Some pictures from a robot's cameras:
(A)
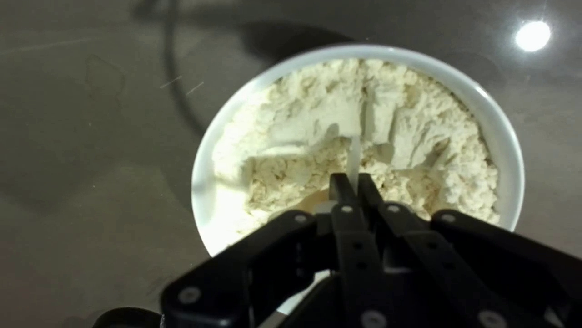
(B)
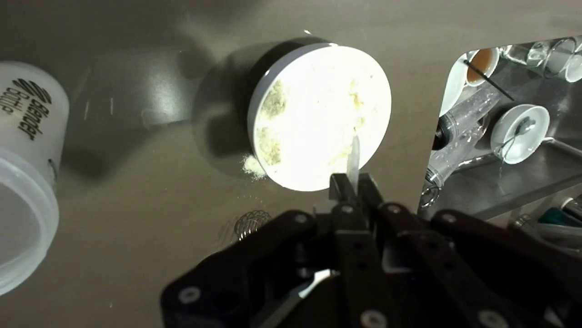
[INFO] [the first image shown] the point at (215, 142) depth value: 165 millimetres
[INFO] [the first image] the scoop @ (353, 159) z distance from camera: 169 millimetres
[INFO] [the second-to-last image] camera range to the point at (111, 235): 273 millimetres
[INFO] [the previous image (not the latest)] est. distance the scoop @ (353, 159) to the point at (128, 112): 157 millimetres
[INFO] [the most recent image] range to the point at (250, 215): 452 millimetres
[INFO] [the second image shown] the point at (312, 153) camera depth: 362 millimetres
